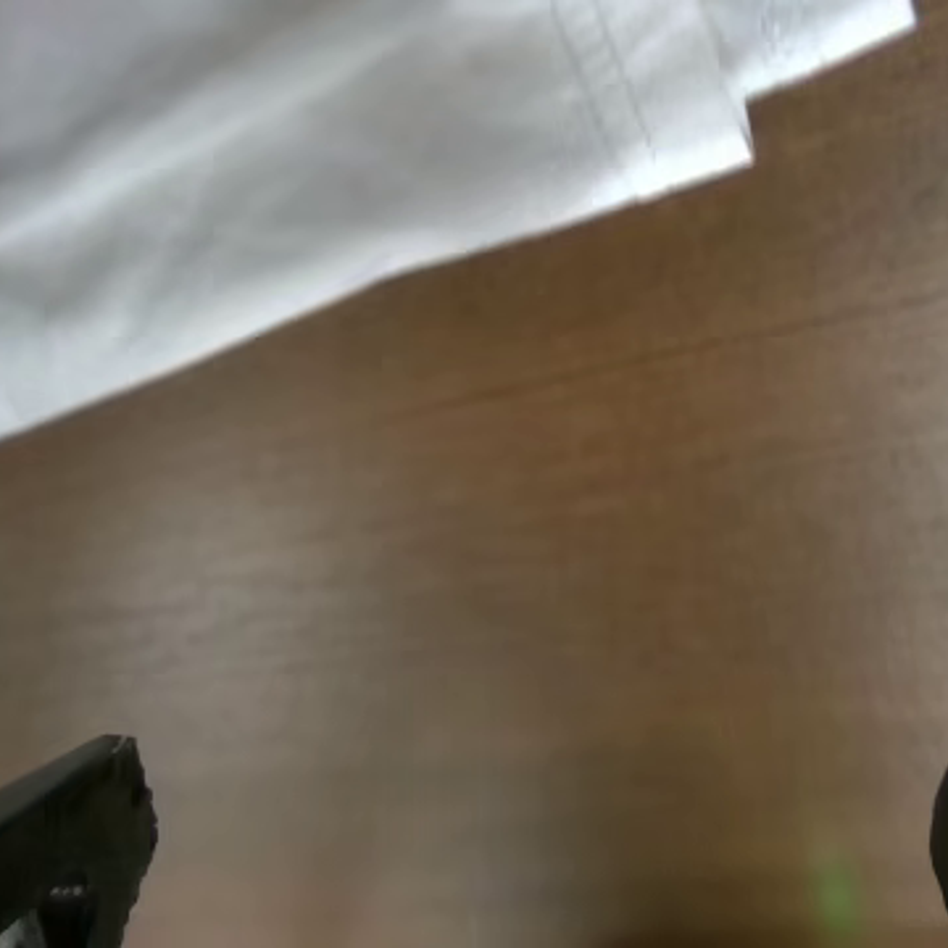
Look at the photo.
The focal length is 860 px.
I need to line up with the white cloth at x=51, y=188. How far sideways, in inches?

3.9 in to the left

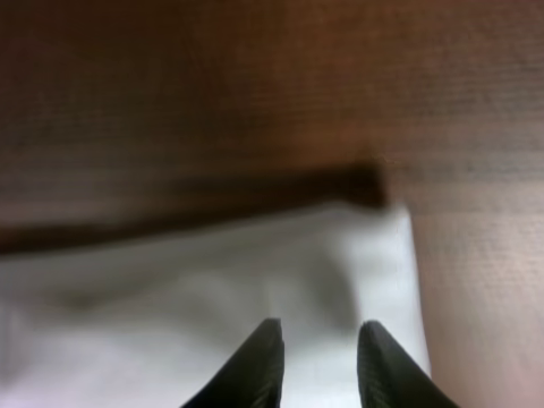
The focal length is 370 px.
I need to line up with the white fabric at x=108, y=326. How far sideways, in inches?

3.4 in to the left

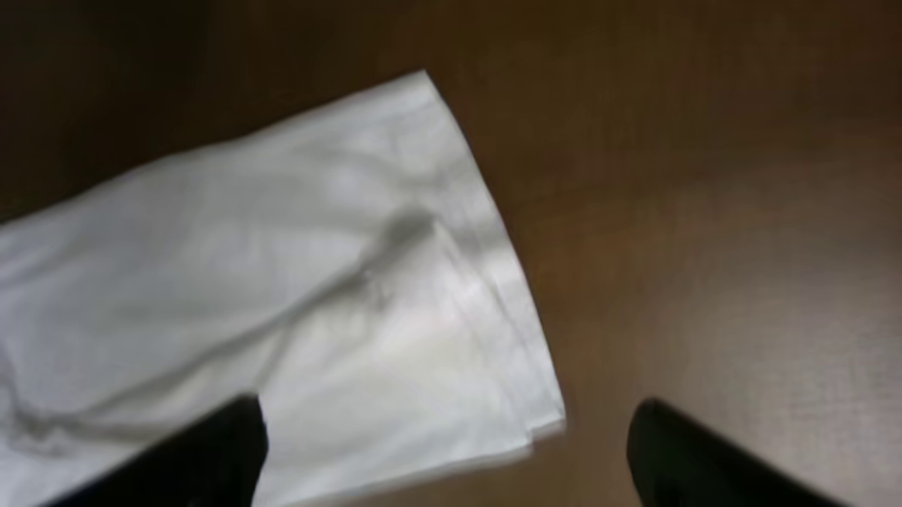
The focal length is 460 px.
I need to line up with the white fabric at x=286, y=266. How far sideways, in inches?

4.4 in to the left

